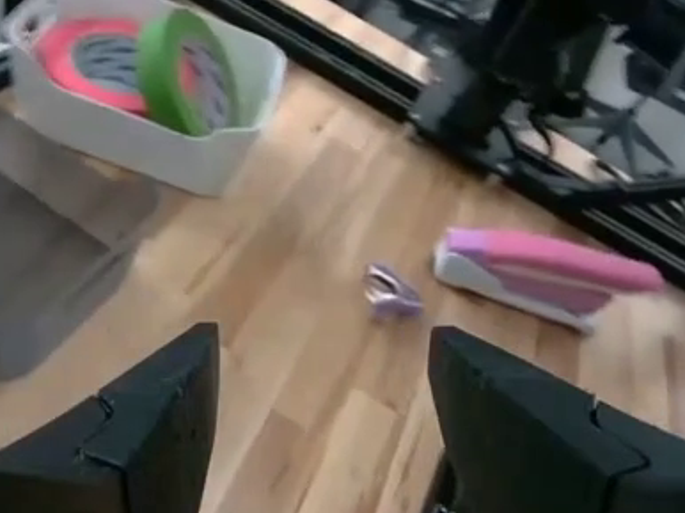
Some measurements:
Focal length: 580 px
To centre the pink stapler in a zoomed-in view, which direction should the image itself be dragged, left or right?

left

To back away from the tape, should the gripper move toward the left or right side of the image?

right

In pixel coordinates, is x of the pink stapler minus x of the tape positive or negative?

positive

Is the white bin at x=178, y=153 closer to the image's left edge than to its right edge?

yes

In a top-bottom mirrored copy of this photo, which side shows the white bin at x=178, y=153, left or right?

left

